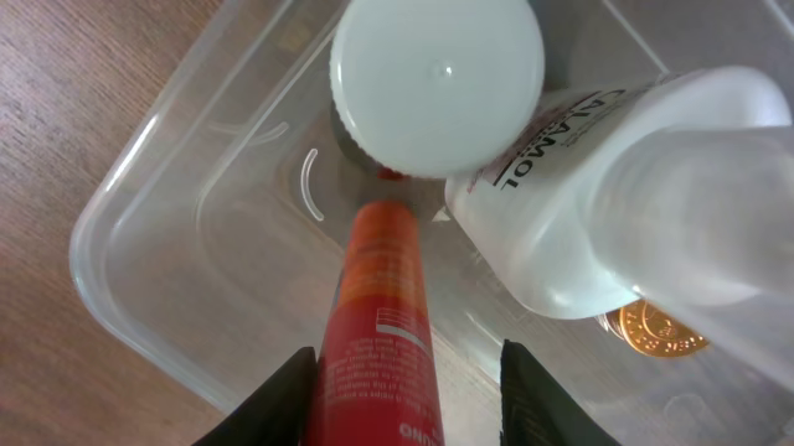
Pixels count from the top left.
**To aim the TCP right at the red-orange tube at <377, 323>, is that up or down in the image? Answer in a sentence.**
Go up.

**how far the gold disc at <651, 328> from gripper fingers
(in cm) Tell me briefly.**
roughly 9.5 centimeters

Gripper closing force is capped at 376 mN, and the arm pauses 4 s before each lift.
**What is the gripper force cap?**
376 mN

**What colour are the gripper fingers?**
The gripper fingers are black.

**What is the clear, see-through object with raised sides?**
It is a plastic bin.

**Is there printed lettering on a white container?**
Yes, one white container has dark lettering printed on it.

